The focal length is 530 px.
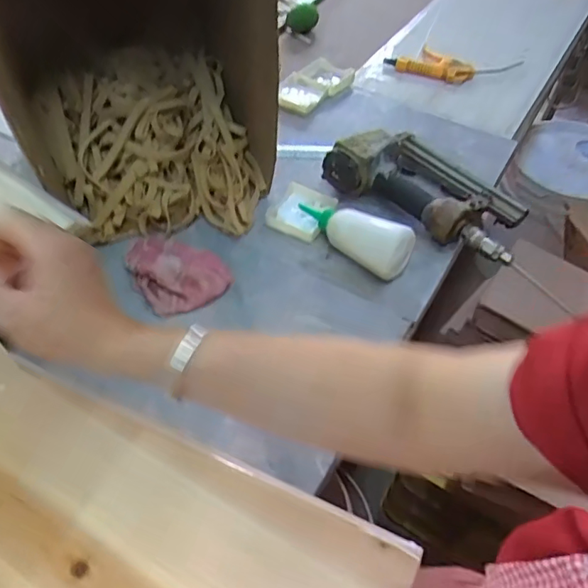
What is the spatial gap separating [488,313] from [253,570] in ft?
1.933

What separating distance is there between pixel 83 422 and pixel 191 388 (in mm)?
174

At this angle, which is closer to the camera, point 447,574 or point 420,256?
point 447,574

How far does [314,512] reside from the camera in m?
0.451

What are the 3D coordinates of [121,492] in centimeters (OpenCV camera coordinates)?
(-14.8, 17.0, 45.2)

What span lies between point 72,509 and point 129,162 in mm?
403

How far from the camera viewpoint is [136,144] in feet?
2.105

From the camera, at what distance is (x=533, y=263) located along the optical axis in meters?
0.896

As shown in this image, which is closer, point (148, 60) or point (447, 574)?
point (447, 574)

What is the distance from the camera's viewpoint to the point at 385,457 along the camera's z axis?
0.363 metres

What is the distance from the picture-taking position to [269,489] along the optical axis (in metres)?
0.462

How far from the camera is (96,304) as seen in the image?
370 millimetres

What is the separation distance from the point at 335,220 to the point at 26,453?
398 millimetres

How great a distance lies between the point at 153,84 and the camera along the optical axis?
2.222 ft

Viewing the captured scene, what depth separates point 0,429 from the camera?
19.50 inches

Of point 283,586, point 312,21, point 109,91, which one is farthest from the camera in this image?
point 312,21

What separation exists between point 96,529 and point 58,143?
1.432 feet

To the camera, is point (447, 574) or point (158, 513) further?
point (447, 574)

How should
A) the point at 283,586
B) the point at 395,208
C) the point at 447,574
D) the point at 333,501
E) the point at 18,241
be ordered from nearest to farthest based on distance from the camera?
the point at 18,241 < the point at 283,586 < the point at 333,501 < the point at 447,574 < the point at 395,208

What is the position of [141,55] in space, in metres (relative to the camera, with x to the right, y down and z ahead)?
(-0.208, -0.327, 0.720)

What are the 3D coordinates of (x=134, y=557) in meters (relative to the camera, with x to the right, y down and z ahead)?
(-0.128, 0.212, 0.423)

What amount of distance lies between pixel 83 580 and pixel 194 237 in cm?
38.3

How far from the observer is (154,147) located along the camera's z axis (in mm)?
654
